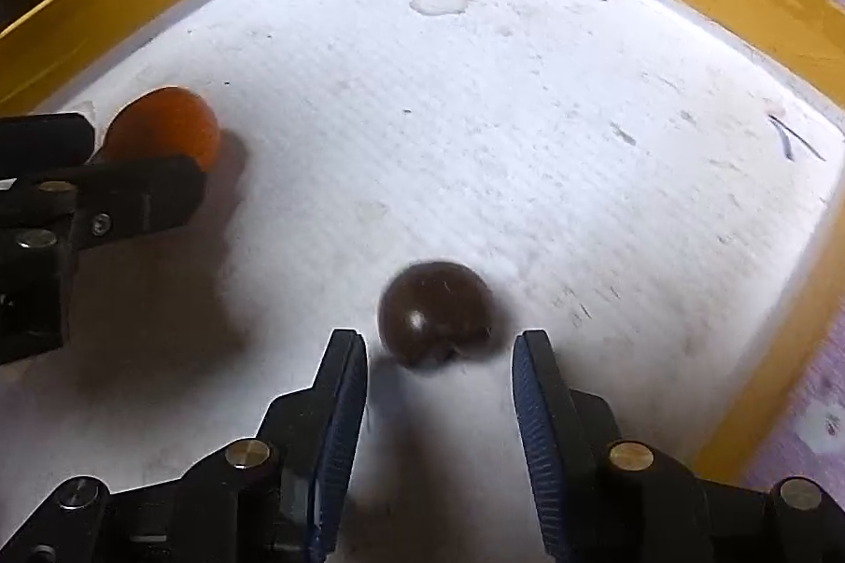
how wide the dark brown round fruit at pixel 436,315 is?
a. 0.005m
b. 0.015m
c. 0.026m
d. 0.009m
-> c
